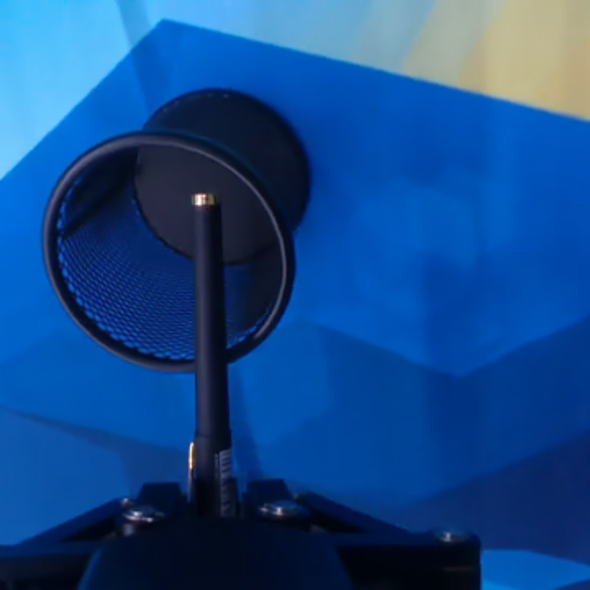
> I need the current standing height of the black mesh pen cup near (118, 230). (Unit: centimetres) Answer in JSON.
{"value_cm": 10.1}
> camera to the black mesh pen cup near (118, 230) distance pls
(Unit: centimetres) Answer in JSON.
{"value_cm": 32.1}
